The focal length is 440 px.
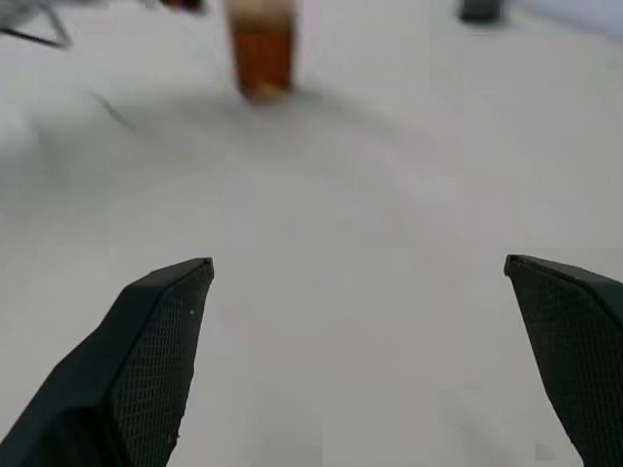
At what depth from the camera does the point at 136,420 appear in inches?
2.50

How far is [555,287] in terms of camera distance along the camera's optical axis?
82 millimetres

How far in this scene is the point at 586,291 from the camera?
0.074 meters

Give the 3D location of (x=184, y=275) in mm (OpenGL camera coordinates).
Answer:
(-25, -8, -86)

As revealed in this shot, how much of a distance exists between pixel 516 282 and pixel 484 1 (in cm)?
60.6

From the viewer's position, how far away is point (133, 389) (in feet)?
0.205

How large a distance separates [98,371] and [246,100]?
381 mm

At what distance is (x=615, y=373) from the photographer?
6.5 cm

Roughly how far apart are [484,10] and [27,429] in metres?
0.679

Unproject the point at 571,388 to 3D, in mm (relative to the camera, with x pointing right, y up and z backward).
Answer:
(46, -27, -76)

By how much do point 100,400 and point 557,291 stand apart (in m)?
0.079

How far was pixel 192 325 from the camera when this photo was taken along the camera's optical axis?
0.290ft

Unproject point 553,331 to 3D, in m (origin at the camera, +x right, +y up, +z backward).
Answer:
(0.046, -0.019, -0.083)

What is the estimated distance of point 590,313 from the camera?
7.2 cm

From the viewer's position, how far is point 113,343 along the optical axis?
64 mm

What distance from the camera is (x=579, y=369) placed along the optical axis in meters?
0.074
